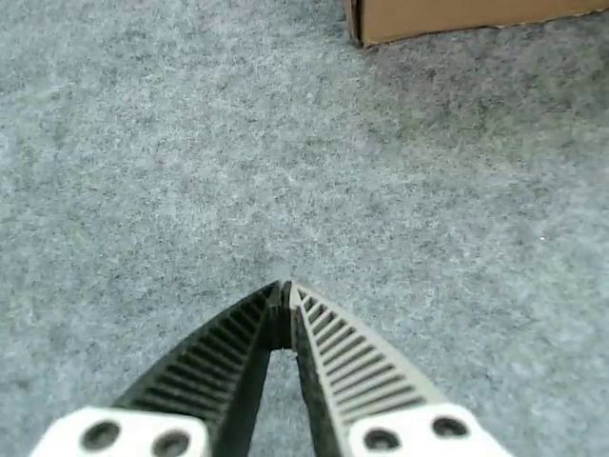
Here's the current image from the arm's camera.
Quick one: depth of the surface at (273, 243)?
approx. 14.4 centimetres
Quick one: depth of the surface at (137, 166)?
approx. 15.6 centimetres
Quick one: depth of the surface at (52, 74)?
approx. 16.9 centimetres
Quick one: depth of the surface at (321, 158)?
approx. 14.8 centimetres
